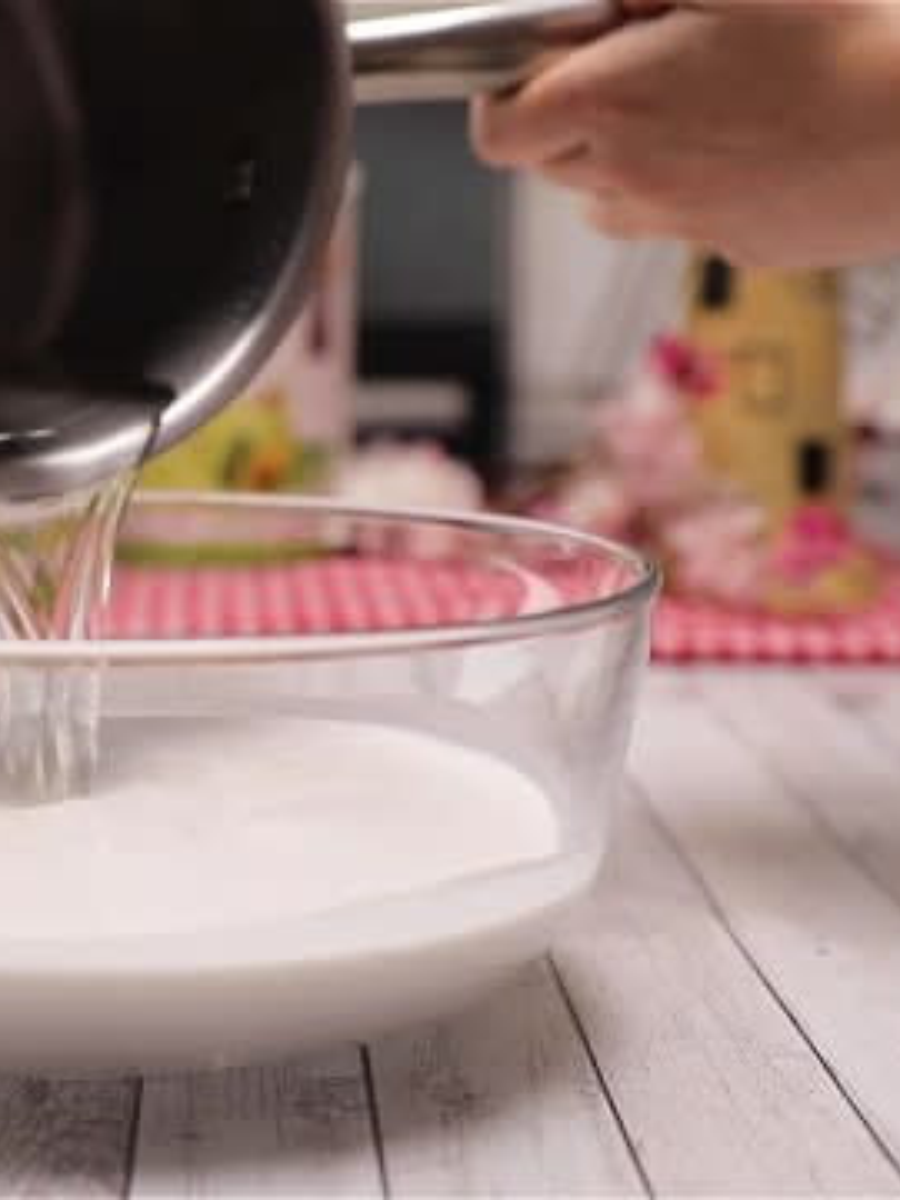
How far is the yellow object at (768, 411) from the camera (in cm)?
139.8
